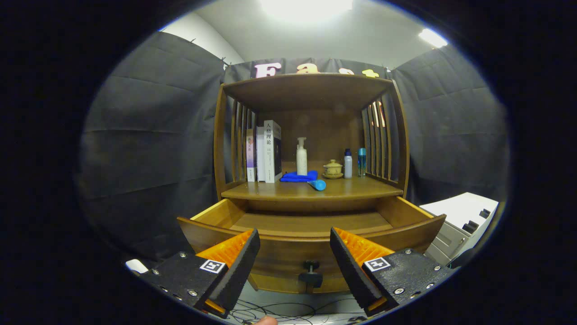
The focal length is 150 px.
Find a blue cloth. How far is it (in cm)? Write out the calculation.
Position in the image: (289, 177)
Edges: (280, 179), (317, 175)
Size in the image = √((317 − 280)² + (179 − 175)²) = 37 px
Actual size ≈ 14.8 cm
Depth = focal length × actual size ÷ size in the image = 150 × 14.8 ÷ 37 = 60.0 cm
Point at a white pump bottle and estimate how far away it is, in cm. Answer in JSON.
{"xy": [301, 151], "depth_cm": 59.6}
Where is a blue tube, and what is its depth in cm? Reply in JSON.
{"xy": [319, 185], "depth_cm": 41.5}
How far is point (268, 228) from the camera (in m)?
0.40
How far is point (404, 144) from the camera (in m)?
0.32
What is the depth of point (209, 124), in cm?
96.4
